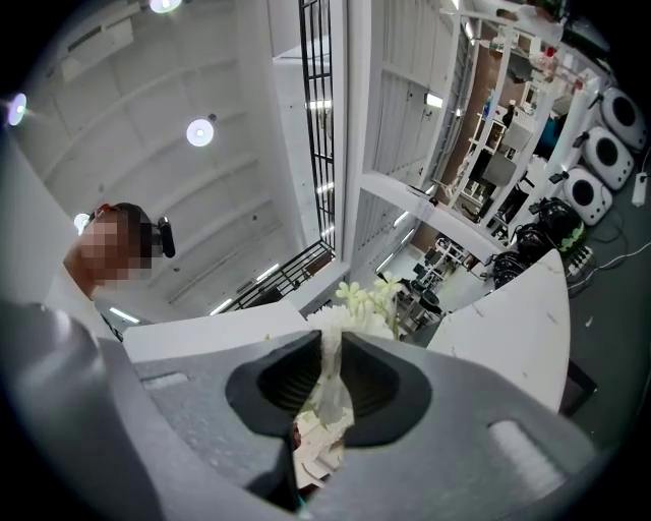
the surface at (355,152) z distance from camera: 1.89 m
real distance the surface at (190,288) to the surface at (391,258): 8.94 m
the surface at (190,288) depth value: 5.04 m
the surface at (390,207) to the surface at (227,146) dist: 5.18 m
distant one of the surface at (305,178), the surface at (390,207): the surface at (305,178)
greater camera distance (the surface at (227,146), the surface at (391,258)): the surface at (391,258)
the surface at (355,152)–the surface at (305,178) distance: 4.83 m
the surface at (417,204) depth: 1.66 m
